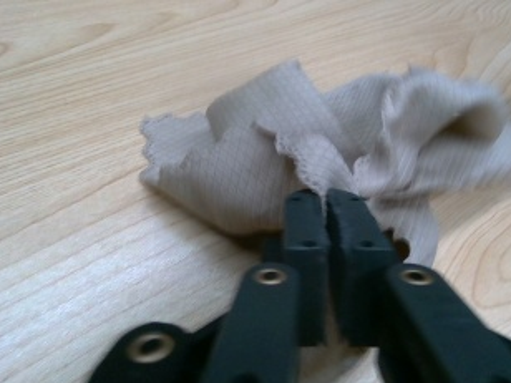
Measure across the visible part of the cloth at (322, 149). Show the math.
True size ~ 17.7 cm
Endpoints: (144, 121), (496, 178)
Size in the image = sqrt((496 - 144)**2 + (178 - 121)**2) = 357 px
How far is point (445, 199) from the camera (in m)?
0.180
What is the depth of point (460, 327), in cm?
5.6
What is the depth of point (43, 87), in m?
0.164
